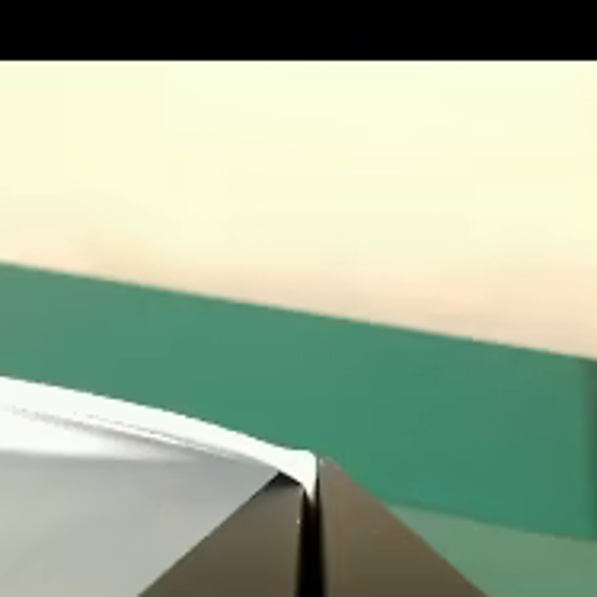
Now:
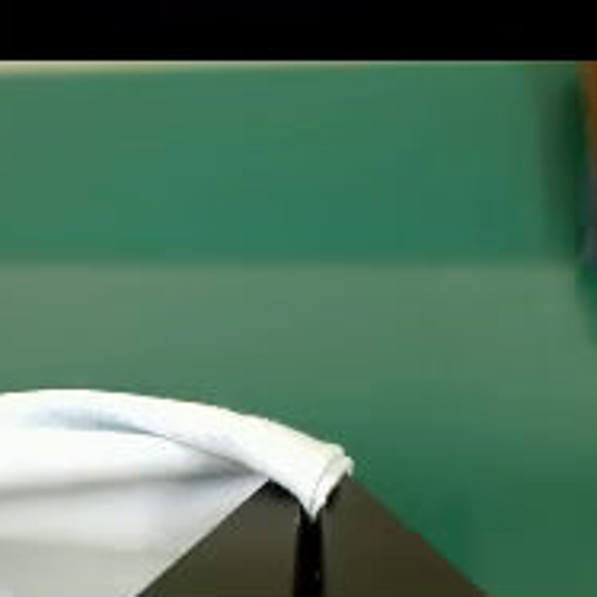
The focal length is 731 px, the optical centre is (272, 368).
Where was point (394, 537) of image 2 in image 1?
on the gripper
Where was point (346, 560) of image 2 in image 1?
on the gripper
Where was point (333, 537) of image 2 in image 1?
on the gripper
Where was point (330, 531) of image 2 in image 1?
on the gripper
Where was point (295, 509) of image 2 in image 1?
on the gripper
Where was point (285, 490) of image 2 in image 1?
on the gripper
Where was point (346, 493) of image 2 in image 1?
on the gripper
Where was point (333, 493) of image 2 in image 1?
on the gripper
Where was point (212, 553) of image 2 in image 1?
on the gripper
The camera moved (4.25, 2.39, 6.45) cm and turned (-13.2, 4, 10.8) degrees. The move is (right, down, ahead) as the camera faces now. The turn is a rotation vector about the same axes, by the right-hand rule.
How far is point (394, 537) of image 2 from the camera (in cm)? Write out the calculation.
Same point in image 1: it moves with the camera, so can't triangulate
Estimated depth ~ 12.4 cm
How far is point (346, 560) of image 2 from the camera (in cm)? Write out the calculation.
Same point in image 1: it moves with the camera, so can't triangulate
Estimated depth ~ 11.7 cm
